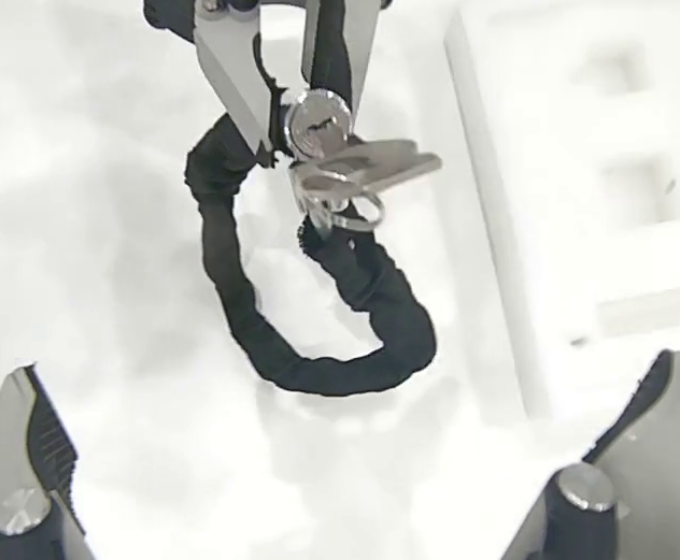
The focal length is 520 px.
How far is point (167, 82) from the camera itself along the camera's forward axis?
417 mm

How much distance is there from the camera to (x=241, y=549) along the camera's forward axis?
350 millimetres

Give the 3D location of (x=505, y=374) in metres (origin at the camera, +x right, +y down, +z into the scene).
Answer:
(0.120, 0.070, 0.375)

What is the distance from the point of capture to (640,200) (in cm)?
37.0

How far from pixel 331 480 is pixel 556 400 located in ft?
0.544

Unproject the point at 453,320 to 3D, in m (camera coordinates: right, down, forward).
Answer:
(0.082, 0.030, 0.382)

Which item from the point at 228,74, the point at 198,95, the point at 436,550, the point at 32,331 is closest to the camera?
the point at 228,74

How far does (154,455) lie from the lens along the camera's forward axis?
36.3 centimetres

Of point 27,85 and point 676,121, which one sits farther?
point 27,85

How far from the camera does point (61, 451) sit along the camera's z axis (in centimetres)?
10.0

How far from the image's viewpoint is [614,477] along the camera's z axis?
7.7cm

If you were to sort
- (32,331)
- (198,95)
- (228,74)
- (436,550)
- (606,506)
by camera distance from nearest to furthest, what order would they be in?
(606,506), (228,74), (436,550), (32,331), (198,95)

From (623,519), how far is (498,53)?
0.376m

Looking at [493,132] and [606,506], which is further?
[493,132]

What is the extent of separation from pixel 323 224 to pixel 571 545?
12.9 cm

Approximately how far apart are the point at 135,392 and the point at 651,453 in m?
0.361

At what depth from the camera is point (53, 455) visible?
3.79 inches

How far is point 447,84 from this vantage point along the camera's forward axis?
417 mm

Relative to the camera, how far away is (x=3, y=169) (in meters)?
0.403

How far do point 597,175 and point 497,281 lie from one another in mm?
100

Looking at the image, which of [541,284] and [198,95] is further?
[198,95]

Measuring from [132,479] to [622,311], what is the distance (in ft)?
1.214

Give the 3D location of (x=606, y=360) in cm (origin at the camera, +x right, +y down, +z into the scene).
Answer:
(17.8, 5.4, 34.3)
